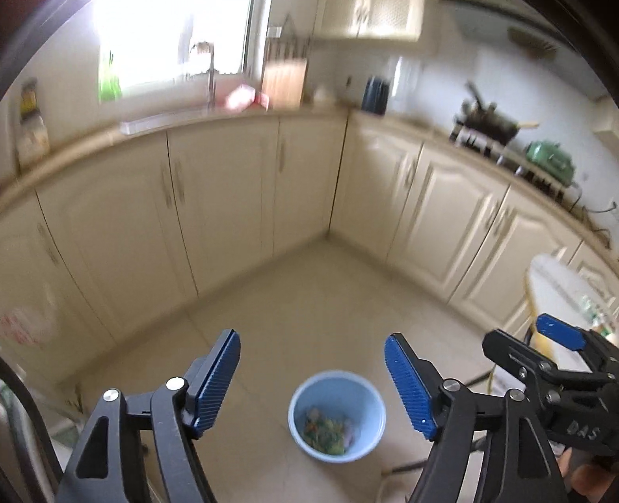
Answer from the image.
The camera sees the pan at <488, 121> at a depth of seventy-five centimetres.
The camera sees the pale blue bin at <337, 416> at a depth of sixty-five centimetres.
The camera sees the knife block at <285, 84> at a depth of ninety-nine centimetres.
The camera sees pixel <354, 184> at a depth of one hundred twenty-four centimetres.
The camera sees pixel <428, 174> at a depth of ninety-four centimetres.
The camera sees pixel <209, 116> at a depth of sixty-two centimetres.
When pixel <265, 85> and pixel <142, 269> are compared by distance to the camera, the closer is pixel <142, 269>.
